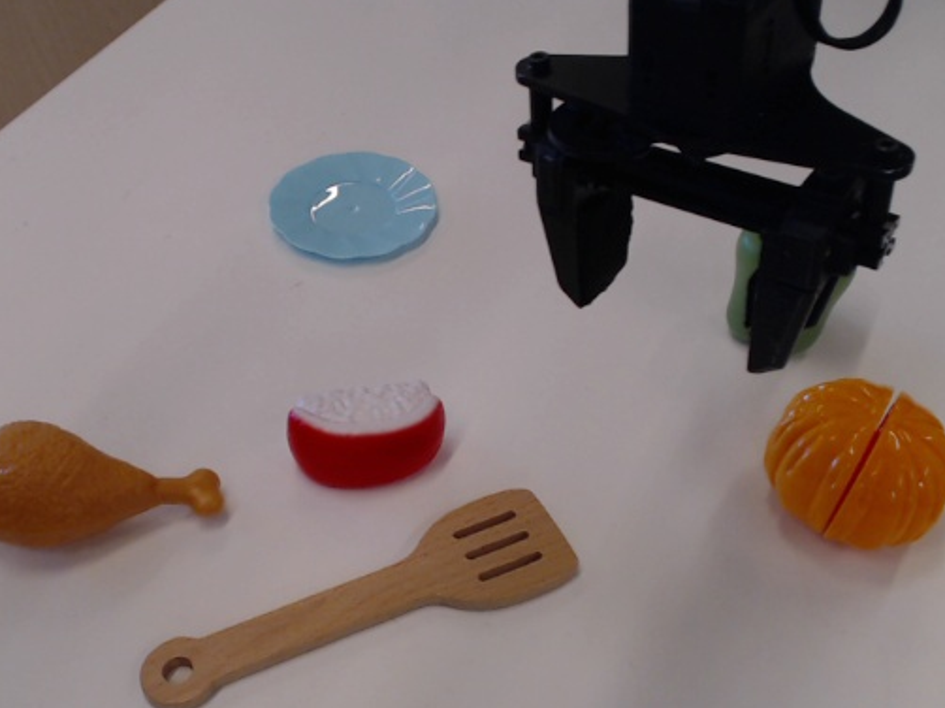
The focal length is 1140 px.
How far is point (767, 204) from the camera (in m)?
0.276
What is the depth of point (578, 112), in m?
0.302
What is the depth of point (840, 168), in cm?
25.5
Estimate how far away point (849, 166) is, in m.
0.253
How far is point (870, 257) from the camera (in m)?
0.267
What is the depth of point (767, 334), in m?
0.291
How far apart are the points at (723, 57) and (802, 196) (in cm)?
4.0
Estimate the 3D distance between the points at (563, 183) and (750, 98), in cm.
5.5
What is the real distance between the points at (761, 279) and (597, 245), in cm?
5.6
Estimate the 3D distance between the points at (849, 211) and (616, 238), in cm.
7.5
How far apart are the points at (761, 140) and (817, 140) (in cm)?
1.2
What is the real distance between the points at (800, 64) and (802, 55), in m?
0.002
